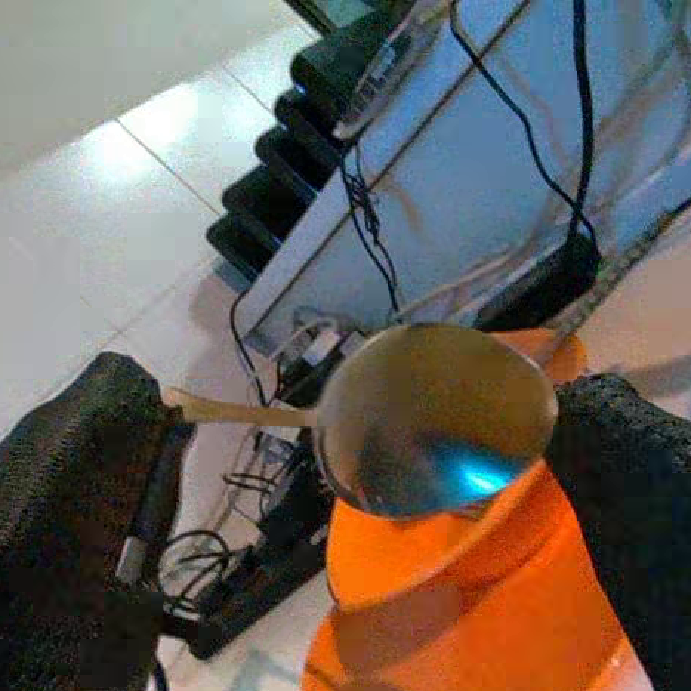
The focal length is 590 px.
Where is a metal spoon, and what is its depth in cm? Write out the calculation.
Pixel: (437, 418)
Endpoints: (349, 355), (394, 518)
Apparent size = √((394 − 349)² + (518 − 355)²) = 169 px
True size ≈ 2.9 cm
Distance = focal length × true size ÷ apparent size = 590 × 2.9 ÷ 169 = 10.1 cm
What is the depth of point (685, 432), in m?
0.073
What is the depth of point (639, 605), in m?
0.076
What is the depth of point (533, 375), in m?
0.093
